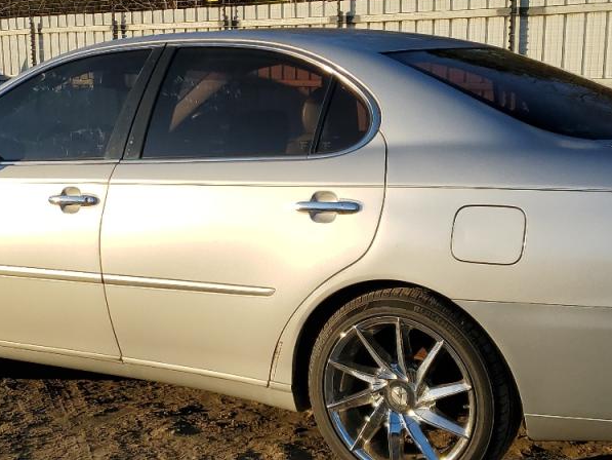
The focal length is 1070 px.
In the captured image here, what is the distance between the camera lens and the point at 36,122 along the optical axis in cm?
469

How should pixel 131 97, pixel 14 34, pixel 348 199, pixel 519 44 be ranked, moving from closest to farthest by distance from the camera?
pixel 348 199
pixel 131 97
pixel 519 44
pixel 14 34

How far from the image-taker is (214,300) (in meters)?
3.94

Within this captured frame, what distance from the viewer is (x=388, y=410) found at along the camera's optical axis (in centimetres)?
368

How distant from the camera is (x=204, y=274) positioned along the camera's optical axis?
3936 mm

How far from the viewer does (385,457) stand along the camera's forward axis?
3725mm

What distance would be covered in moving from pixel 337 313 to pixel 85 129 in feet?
4.87

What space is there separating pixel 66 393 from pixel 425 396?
2.01 meters

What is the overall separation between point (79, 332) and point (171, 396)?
0.69 meters

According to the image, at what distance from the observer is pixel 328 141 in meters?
3.84

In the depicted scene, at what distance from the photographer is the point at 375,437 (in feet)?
12.4

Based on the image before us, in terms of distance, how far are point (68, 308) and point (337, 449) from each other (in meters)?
1.31

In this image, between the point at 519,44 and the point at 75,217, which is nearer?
the point at 75,217

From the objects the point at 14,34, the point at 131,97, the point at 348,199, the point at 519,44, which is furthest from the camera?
the point at 14,34

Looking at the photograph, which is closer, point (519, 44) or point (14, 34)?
point (519, 44)

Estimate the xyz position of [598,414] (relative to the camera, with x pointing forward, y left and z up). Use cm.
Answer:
(333, -91, -57)

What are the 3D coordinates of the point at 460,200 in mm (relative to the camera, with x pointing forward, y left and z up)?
(3442, -494, 91)

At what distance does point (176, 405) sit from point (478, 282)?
6.11ft

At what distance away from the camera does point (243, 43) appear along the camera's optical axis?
4.23 metres

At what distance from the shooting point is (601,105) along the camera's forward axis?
13.3ft

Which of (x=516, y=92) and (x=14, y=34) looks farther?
(x=14, y=34)

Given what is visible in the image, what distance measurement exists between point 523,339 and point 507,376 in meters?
0.16

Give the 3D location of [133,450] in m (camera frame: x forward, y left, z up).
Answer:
(4.18, 0.68, -0.87)
